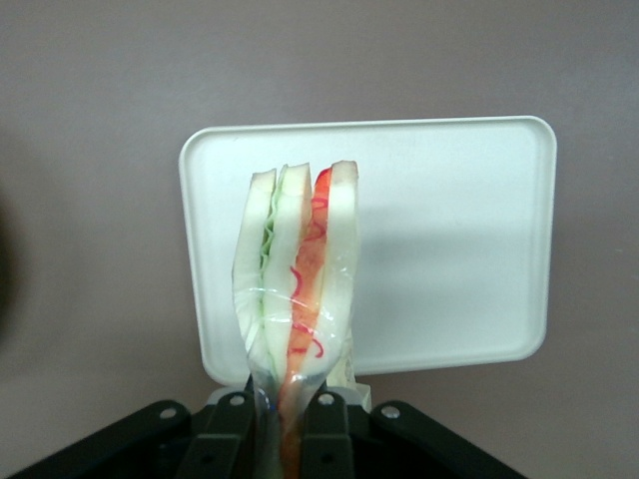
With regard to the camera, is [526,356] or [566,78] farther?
[526,356]

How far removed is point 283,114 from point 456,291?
0.859 feet

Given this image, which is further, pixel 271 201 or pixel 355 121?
pixel 355 121

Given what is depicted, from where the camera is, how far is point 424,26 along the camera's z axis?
0.374m

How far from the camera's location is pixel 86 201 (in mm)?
377

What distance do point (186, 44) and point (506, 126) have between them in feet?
1.070

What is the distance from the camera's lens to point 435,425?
10.3 cm

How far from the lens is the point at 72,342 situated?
40.1 centimetres

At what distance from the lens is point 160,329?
0.406 m

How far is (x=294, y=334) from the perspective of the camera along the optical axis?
0.132m

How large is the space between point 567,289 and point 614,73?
23.2 centimetres

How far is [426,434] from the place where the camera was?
0.099 meters

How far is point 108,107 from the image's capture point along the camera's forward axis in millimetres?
364

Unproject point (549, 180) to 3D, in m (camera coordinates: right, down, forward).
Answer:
(0.242, -0.069, 0.410)

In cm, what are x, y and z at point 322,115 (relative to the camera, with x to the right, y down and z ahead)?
(0.1, -12.8, 38.1)

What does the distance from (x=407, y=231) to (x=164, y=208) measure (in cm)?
24.9

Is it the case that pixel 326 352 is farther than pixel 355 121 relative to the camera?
No

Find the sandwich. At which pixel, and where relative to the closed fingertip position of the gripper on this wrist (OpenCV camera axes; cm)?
[298,300], offset (0.4, -3.2, -2.6)
